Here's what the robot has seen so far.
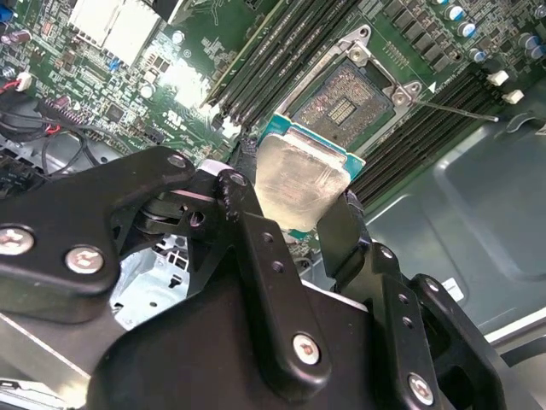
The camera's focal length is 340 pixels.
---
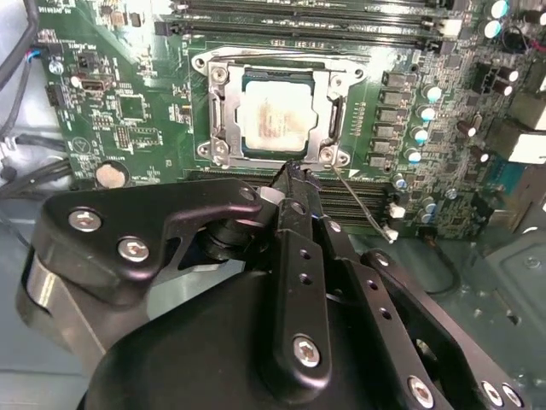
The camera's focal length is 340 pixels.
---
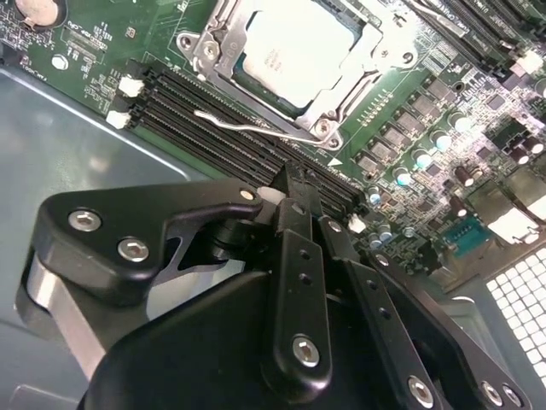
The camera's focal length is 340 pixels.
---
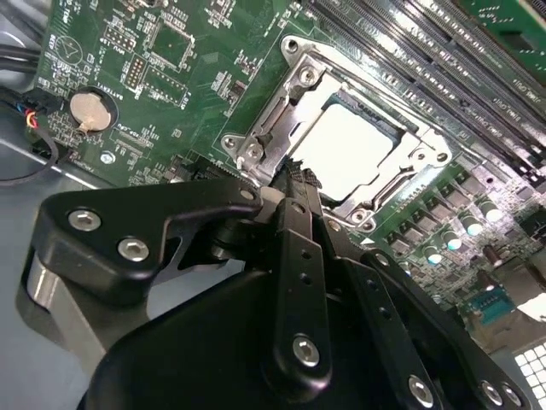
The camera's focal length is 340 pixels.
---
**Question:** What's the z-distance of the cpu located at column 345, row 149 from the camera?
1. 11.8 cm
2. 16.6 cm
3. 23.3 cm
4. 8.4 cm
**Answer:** 2

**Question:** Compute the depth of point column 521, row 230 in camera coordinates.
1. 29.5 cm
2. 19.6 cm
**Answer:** 2

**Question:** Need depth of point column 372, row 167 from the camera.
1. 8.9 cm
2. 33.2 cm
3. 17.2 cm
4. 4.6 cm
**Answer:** 3

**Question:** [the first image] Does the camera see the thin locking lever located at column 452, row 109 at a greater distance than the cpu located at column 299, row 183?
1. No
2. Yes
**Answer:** 2

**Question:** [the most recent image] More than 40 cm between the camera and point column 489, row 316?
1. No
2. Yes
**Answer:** 1

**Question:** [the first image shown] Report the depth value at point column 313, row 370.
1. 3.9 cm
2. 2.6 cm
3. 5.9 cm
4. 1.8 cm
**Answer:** 3

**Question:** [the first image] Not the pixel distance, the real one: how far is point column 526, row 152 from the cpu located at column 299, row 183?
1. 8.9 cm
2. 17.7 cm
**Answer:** 2

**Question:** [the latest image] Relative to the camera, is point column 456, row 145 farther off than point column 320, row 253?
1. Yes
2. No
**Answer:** 1

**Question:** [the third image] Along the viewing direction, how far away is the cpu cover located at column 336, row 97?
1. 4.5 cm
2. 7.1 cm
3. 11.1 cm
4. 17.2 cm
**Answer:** 4

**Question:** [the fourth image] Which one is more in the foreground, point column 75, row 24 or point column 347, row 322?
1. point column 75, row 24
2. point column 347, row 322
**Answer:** 2

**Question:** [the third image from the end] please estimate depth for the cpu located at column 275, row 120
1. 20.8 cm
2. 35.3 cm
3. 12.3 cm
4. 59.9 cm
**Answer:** 1

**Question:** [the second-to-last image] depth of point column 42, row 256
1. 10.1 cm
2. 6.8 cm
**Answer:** 2

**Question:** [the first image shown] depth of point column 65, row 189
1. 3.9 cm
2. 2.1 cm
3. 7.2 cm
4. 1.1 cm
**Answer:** 3

